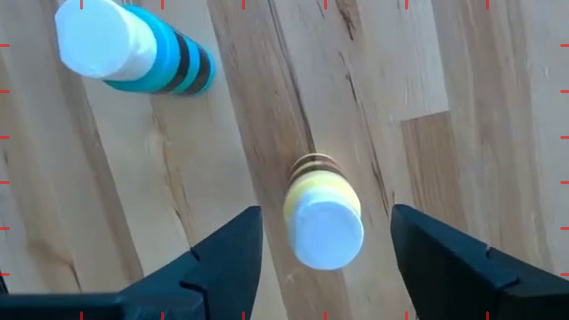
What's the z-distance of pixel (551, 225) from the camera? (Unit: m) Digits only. 0.213
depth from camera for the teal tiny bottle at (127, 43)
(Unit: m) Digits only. 0.114
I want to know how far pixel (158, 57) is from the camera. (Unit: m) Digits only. 0.133
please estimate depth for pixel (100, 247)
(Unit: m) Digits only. 0.230
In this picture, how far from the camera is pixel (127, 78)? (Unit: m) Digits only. 0.125
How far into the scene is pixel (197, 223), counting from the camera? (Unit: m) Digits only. 0.224
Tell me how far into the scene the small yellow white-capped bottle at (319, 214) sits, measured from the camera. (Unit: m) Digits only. 0.118
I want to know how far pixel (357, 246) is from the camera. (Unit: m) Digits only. 0.119
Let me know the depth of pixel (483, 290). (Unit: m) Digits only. 0.060
